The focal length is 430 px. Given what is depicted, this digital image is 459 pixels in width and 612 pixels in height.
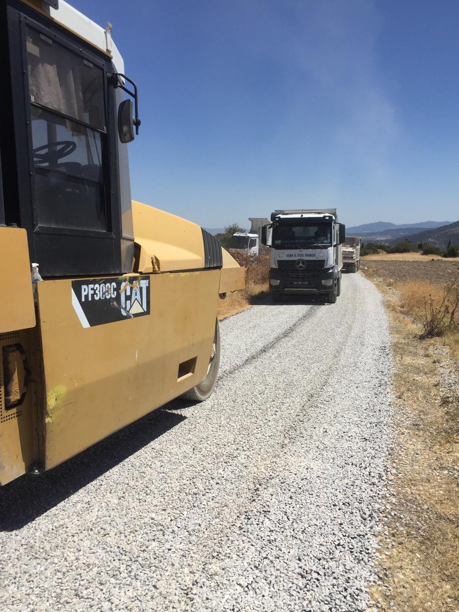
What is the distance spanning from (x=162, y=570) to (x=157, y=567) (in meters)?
0.04

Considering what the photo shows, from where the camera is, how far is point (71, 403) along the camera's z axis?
2.54 metres

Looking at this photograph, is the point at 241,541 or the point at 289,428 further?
the point at 289,428

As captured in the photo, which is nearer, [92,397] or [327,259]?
[92,397]

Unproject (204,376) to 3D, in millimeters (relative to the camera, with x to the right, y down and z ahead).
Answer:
(-259, 721, 4392)

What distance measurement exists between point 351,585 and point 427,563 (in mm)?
516

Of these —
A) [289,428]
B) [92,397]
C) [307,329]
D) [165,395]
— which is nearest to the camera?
[92,397]

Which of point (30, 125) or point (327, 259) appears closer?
point (30, 125)

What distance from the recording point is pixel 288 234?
1420cm

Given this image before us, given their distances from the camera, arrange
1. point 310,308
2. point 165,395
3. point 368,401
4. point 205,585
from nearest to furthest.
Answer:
point 205,585 < point 165,395 < point 368,401 < point 310,308

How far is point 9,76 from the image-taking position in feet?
7.34

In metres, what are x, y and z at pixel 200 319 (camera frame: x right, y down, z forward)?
(-0.28, 0.12, 4.10)

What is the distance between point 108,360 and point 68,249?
0.77m

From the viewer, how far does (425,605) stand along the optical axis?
2.20 metres

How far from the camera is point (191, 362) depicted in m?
4.14

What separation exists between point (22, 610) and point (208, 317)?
271cm

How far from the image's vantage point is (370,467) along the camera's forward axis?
11.9ft

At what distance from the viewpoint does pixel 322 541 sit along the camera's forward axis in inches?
106

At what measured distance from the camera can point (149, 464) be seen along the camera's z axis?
11.9 ft

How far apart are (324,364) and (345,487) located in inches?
142

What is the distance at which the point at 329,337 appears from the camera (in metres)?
8.84

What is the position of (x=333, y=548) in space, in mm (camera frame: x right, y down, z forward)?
(636, 1487, 2622)

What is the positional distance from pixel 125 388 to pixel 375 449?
2.40 m
